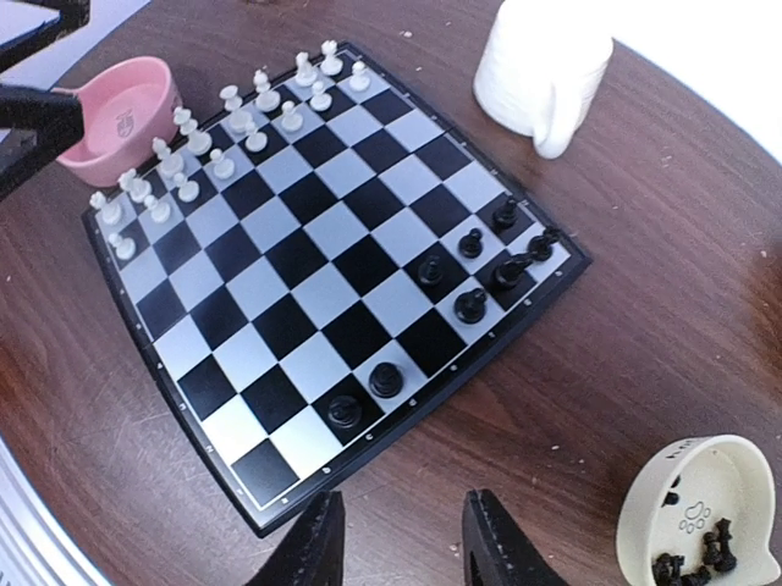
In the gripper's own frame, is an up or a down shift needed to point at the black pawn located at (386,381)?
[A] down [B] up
[A] down
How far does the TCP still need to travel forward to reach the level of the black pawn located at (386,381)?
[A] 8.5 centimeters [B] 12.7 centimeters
[B] 12.7 centimeters
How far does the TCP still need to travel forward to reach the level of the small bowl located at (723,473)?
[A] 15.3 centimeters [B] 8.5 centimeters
[B] 8.5 centimeters
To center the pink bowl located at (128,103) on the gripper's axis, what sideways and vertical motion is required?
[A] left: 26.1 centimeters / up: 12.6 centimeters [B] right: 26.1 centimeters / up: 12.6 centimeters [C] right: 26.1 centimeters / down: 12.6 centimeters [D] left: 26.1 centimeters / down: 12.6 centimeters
[A] left: 26.1 centimeters / up: 12.6 centimeters
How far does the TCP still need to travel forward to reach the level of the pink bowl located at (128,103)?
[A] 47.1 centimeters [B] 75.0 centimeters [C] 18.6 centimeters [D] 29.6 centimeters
[D] 29.6 centimeters
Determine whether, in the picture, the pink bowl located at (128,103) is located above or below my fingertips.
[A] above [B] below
[A] above
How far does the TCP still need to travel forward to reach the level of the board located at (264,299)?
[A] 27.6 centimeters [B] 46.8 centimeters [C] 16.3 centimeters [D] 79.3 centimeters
[C] 16.3 centimeters
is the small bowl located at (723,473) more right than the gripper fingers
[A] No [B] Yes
[B] Yes
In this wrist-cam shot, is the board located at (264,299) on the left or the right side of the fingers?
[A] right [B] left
[B] left
